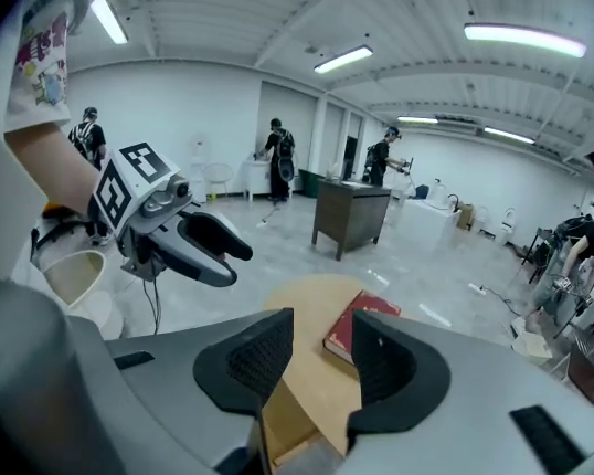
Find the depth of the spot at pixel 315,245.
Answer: 6.5 ft
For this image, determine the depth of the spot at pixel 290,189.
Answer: 12.7 ft
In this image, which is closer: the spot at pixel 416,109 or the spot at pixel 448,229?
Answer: the spot at pixel 448,229
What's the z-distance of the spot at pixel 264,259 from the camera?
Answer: 5.5 ft
